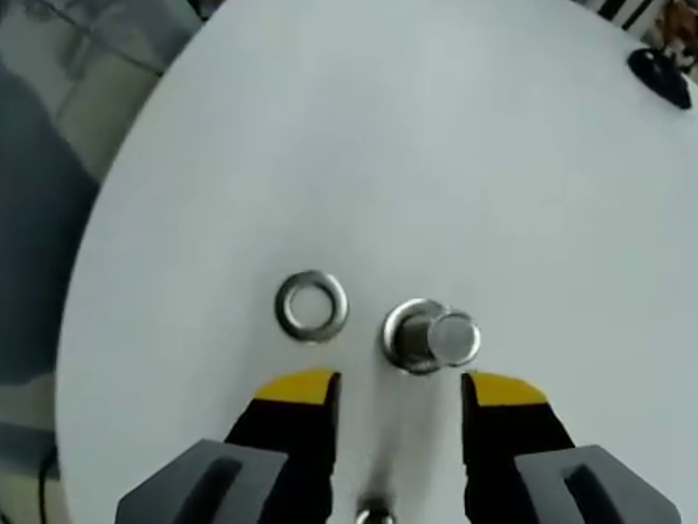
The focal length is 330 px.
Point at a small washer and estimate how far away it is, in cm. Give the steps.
Position in the image: (310, 279)
Endpoints: (275, 307), (347, 307)
Apparent span = 347 − 275 = 72 px
Actual span ≈ 3.5 cm
Distance = focal length × actual span ÷ apparent span = 330 × 3.5 ÷ 72 = 16.0 cm
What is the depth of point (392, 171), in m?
0.179
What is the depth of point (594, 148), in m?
0.207
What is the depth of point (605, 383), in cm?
15.5
